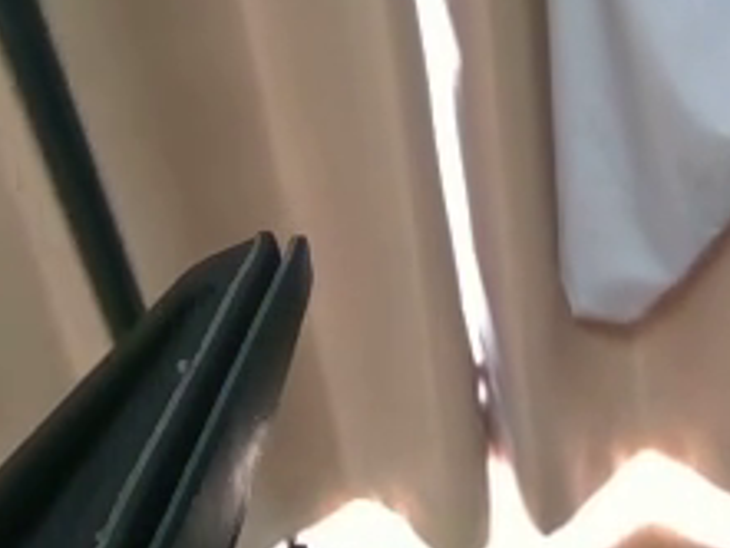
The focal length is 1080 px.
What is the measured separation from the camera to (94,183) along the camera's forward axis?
60.7 cm

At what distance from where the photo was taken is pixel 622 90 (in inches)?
26.17

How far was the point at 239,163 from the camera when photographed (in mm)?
739

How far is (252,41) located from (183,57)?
4.3 centimetres

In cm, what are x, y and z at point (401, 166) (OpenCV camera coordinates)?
(2.6, -7.1, 73.2)

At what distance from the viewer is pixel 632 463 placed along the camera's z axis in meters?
0.911

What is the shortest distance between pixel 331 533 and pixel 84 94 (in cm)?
44.2

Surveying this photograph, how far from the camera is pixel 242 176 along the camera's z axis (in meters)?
0.747

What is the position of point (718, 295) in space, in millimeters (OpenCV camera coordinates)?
(263, 15, 780)

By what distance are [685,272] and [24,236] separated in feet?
1.475

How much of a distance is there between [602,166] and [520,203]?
68mm

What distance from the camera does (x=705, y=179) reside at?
2.122 feet

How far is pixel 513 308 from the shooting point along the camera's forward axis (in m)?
0.793

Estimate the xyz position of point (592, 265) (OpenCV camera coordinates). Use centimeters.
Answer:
(15.8, -0.6, 74.4)

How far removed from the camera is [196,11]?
2.230ft

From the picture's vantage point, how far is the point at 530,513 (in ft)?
2.983

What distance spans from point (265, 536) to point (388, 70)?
0.431 metres
